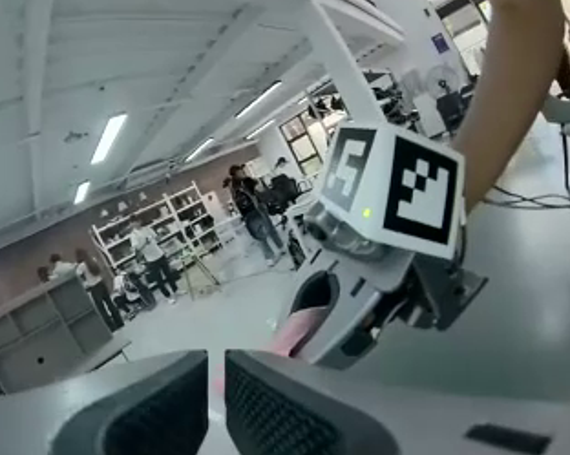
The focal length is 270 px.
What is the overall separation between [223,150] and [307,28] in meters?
2.98

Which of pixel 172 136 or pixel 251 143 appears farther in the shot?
pixel 251 143

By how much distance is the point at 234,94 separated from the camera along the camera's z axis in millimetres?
4109

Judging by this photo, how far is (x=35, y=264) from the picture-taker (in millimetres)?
3352

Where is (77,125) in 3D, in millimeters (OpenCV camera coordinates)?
(-2406, -1237, 2520)

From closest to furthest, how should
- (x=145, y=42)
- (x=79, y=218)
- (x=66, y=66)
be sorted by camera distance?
1. (x=66, y=66)
2. (x=145, y=42)
3. (x=79, y=218)

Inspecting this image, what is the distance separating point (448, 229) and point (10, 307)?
2.27 metres

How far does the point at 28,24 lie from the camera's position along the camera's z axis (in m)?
0.91

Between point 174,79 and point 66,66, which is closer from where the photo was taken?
point 66,66

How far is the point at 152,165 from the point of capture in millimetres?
4347

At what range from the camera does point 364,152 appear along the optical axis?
0.540 feet

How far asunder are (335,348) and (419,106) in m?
7.30

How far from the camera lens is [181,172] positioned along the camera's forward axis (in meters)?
4.64

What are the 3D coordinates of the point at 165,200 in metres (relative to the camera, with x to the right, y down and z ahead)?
(-2.018, -0.465, 4.354)

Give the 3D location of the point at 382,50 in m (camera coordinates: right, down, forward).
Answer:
(2.539, -4.155, 6.004)

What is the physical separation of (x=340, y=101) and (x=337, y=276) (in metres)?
3.88

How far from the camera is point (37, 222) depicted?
3.42 meters

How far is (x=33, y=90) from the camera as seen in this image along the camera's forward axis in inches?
53.64

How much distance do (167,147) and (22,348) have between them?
3.85 metres

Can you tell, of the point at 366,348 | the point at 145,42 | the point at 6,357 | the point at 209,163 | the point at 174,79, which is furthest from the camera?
the point at 209,163

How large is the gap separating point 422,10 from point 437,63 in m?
1.29

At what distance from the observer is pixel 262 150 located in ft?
17.73

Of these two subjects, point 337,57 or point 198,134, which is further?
point 198,134
